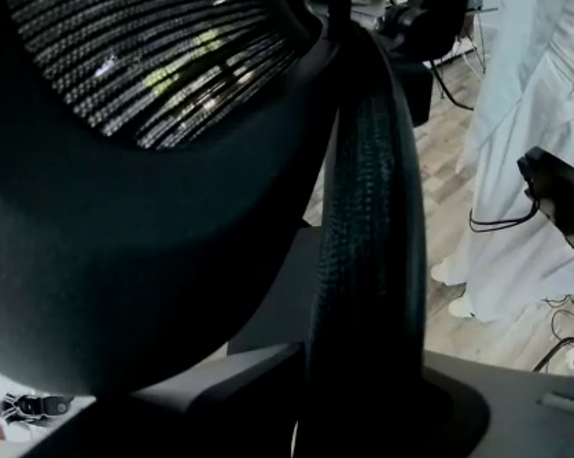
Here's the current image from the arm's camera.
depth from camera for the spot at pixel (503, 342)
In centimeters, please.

53.0 cm, roughly.

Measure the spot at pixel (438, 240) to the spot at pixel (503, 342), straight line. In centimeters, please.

They're about 61.3 cm apart.

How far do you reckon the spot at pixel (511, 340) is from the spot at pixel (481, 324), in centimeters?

Around 17.6 cm, point to point.

